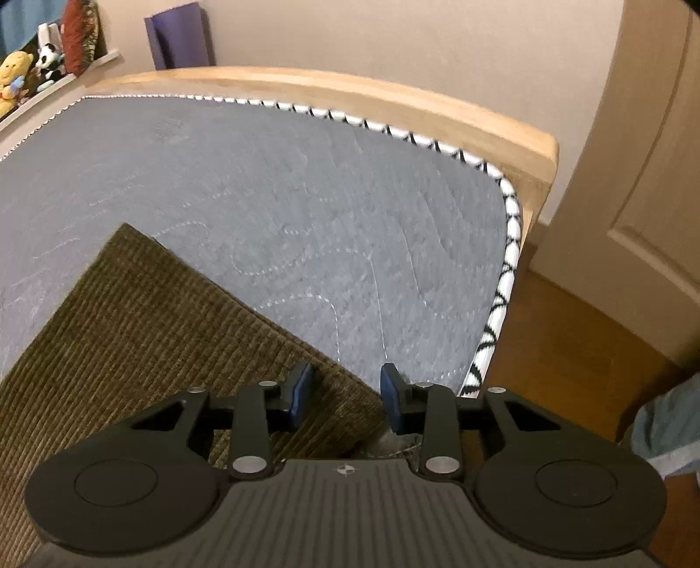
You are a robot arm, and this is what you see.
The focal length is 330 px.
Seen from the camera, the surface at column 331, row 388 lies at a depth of 13.7 cm.
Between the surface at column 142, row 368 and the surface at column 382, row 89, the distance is 40.1 cm.
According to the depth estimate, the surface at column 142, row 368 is 16.3 cm from the camera.
